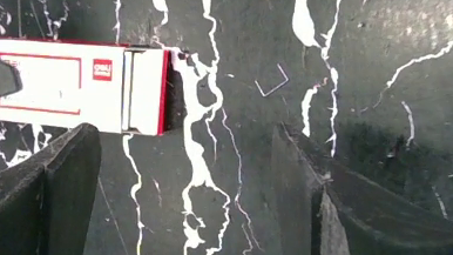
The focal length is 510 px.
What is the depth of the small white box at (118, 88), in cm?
23.9
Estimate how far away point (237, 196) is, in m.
0.22
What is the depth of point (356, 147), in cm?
19.2
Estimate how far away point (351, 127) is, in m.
0.19
